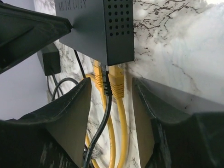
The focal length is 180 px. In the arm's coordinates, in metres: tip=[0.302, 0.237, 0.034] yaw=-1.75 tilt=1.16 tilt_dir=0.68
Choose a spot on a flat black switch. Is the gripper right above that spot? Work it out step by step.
Flat black switch: pixel (92, 2)
Spot straight below the gripper: (116, 81)
Offset right in the image ≈ -0.013 m
Offset up in the image ≈ 0.064 m
Image right, in the arm's axes = (cos(yaw), sin(yaw)) = (cos(-1.75), sin(-1.75)) = (-0.178, -0.984)
Image up, in the arm's axes = (-sin(yaw), cos(yaw)) = (0.984, -0.178)
Move = offset right * image right + offset up * image up = -0.013 * (-0.178, -0.984) + 0.064 * (0.984, -0.178) = (0.065, 0.001) m
New position = tip + move = (0.302, 0.237) + (0.065, 0.001) = (0.367, 0.238) m
Length of the move = sqrt(0.065^2 + 0.001^2) = 0.065 m
Lined up (within 0.02 m)? 0.065 >= 0.02, so no
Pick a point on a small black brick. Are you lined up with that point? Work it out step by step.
Small black brick: pixel (52, 64)
Spot straight below the gripper: (116, 81)
Offset right in the image ≈ -0.293 m
Offset up in the image ≈ -0.052 m (measured in the arm's xy plane; from this camera angle, the point appears above the landing spot)
Image right, in the arm's axes = (cos(yaw), sin(yaw)) = (cos(-1.75), sin(-1.75)) = (-0.178, -0.984)
Image up, in the arm's axes = (-sin(yaw), cos(yaw)) = (0.984, -0.178)
Move = offset right * image right + offset up * image up = -0.293 * (-0.178, -0.984) + (-0.052) * (0.984, -0.178) = (0.001, 0.298) m
New position = tip + move = (0.302, 0.237) + (0.001, 0.298) = (0.303, 0.535) m
Length of the move = sqrt(0.001^2 + 0.298^2) = 0.298 m
Lined up (within 0.02 m)? 0.298 >= 0.02, so no
